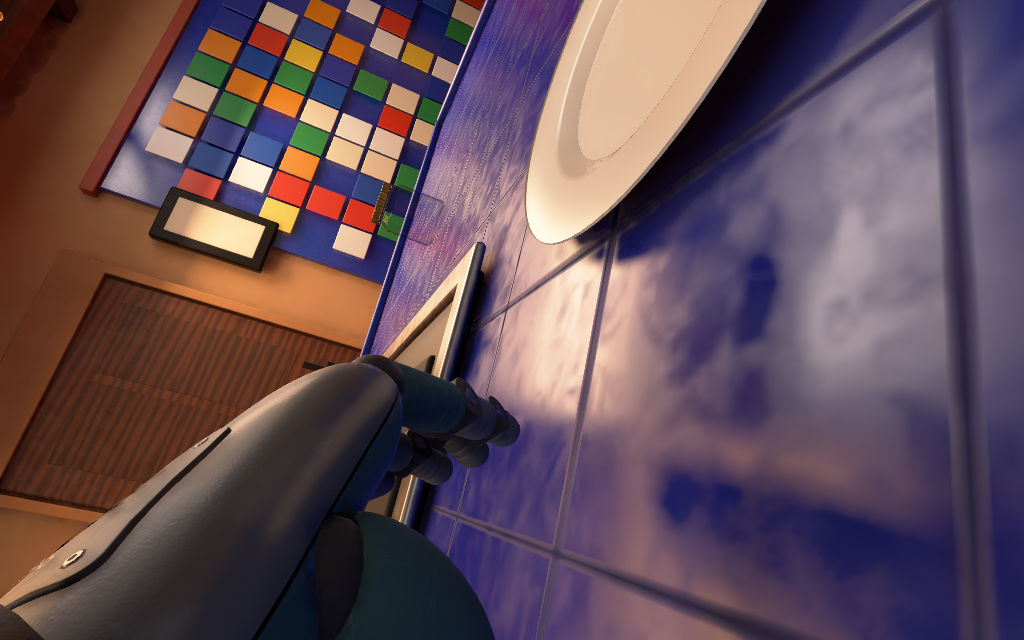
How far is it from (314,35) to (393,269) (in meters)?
2.839

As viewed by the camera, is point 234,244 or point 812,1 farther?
point 234,244

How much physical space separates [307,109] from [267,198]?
2.394ft

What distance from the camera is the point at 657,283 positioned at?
0.742ft

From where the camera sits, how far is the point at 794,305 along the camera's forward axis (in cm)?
15.2

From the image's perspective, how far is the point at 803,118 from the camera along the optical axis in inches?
6.85

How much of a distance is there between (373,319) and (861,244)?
1.864 m

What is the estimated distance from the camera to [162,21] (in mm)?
3607

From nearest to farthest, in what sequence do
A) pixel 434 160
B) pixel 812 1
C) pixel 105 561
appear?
1. pixel 105 561
2. pixel 812 1
3. pixel 434 160

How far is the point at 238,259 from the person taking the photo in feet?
10.941

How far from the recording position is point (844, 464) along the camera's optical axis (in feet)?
0.405

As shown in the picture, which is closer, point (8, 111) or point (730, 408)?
point (730, 408)

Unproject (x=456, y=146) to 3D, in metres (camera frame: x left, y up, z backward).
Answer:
(0.135, 0.422, -1.311)

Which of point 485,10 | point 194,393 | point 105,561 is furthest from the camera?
point 194,393

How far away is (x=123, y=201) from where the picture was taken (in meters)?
3.275

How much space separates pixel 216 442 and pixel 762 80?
21.2cm

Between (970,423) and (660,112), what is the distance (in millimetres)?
178

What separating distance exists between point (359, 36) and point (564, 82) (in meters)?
4.288

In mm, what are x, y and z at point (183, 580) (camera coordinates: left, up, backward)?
(42, -33, -69)

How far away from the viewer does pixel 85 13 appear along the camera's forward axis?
3.444 m

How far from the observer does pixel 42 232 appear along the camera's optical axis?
3089 mm

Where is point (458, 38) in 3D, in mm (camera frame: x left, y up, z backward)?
(429, 2257, -4325)

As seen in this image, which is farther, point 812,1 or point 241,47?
point 241,47
